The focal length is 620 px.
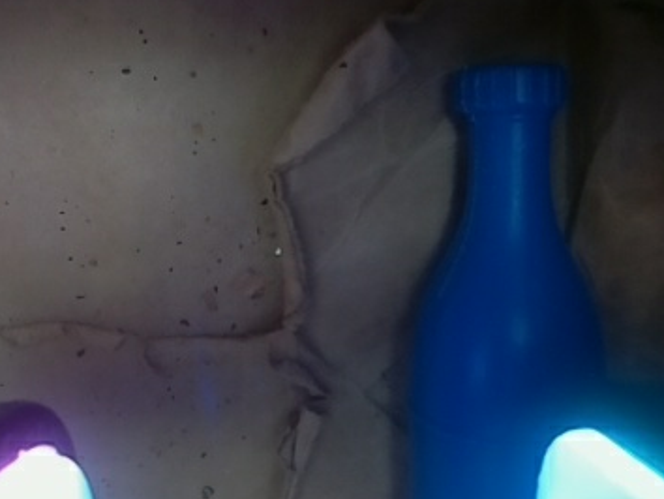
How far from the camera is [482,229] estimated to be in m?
0.096

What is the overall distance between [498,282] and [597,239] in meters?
0.022

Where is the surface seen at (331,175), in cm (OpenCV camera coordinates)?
(0.0, -1.2, 10.0)

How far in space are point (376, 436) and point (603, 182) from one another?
0.058 meters

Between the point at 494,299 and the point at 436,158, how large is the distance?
0.079ft

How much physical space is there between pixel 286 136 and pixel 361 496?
66 mm

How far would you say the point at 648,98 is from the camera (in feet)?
0.317

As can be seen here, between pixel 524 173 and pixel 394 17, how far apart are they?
0.102ft

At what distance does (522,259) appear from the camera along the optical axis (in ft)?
0.307

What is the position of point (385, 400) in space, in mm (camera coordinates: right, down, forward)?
(9, 26, 110)

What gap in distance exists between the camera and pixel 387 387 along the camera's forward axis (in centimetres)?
10.9

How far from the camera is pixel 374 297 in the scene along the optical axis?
106 mm

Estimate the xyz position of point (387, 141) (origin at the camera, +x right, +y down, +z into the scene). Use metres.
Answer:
(0.009, -0.017, 0.099)

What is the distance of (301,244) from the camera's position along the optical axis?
0.103m

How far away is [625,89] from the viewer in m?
0.097

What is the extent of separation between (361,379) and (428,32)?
0.059 m

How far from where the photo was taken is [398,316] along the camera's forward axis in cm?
10.7

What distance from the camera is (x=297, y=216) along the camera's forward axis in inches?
4.02
